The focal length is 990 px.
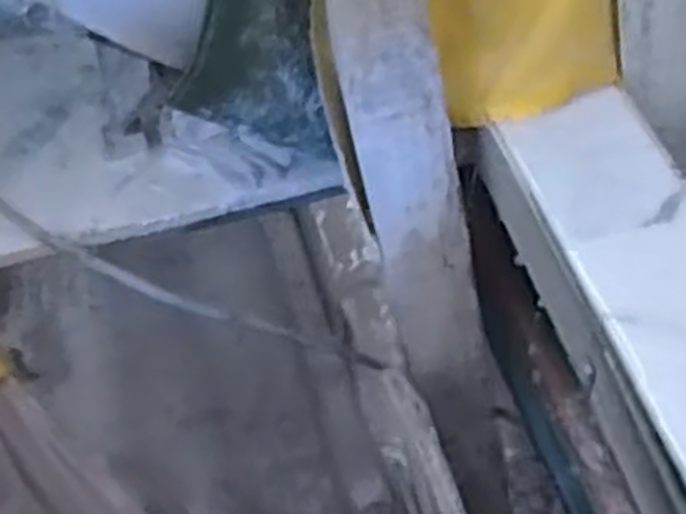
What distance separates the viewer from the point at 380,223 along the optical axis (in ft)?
2.443

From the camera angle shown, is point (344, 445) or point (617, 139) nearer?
point (617, 139)

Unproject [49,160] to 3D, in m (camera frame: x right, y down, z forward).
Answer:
(-0.246, -0.081, 0.814)

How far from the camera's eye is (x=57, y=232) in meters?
0.771

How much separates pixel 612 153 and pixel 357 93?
18.6 cm

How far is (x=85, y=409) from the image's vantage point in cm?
151.1

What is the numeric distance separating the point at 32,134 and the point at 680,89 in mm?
532

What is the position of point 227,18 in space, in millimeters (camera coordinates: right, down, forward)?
(-73, -152, 617)

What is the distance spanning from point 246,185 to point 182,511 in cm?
60.5

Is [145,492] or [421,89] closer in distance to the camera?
[421,89]

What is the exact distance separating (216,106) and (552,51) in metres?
0.247

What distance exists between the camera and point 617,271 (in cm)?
67.2

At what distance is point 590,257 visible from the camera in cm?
67.9

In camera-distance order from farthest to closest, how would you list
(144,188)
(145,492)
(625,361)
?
(145,492) → (144,188) → (625,361)

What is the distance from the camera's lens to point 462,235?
76.1 cm

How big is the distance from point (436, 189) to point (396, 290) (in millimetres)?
95

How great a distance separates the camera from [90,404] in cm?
150.6

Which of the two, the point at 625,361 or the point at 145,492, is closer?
the point at 625,361

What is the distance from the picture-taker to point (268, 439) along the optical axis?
1.423m

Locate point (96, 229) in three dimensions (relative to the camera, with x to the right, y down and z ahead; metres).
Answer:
(-0.195, -0.022, 0.777)

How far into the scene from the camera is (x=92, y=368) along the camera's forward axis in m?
1.513

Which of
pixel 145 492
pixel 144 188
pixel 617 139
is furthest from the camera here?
pixel 145 492

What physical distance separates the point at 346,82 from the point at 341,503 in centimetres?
73.4
